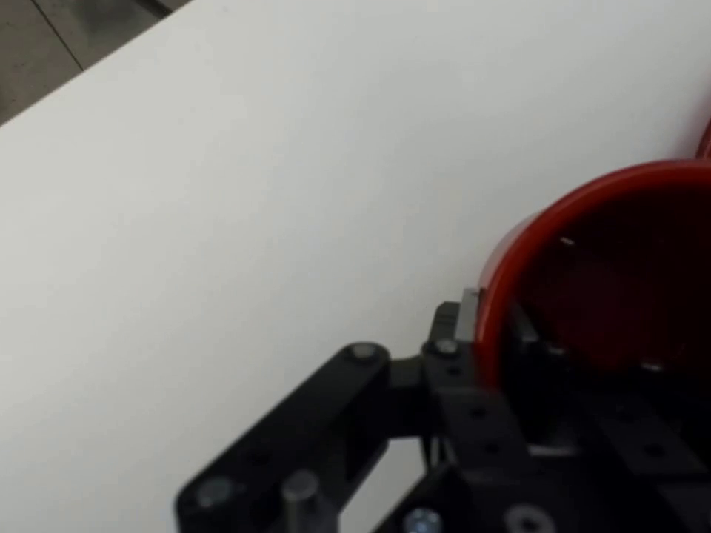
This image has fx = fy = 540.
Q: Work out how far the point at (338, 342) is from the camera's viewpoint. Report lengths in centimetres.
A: 26.6 cm.
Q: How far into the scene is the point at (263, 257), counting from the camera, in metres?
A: 0.269 m.
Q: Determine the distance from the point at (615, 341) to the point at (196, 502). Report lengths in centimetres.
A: 18.4 cm.
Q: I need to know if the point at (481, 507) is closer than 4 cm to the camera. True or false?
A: False.
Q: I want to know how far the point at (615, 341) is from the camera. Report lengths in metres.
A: 0.214 m.
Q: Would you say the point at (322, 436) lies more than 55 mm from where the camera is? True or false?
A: True.
